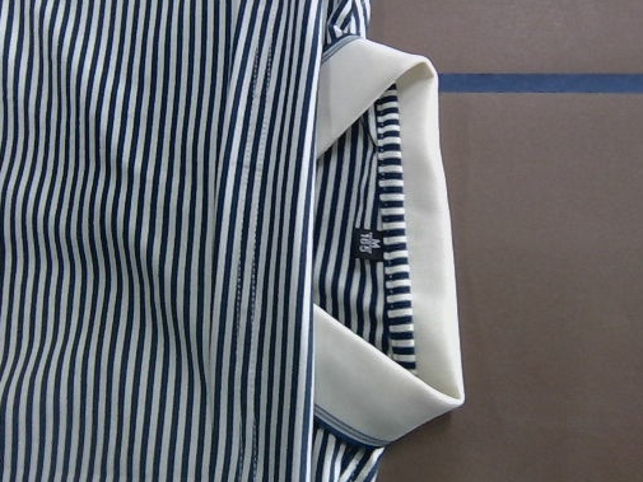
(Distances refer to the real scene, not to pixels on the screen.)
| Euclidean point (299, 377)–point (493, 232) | 11.0 centimeters |
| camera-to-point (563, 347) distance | 25.9 centimeters |
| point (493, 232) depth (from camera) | 27.1 centimeters |
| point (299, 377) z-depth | 25.0 centimeters |
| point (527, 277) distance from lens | 26.6 centimeters |
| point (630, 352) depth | 25.5 centimeters |
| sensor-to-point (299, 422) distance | 24.8 centimeters |
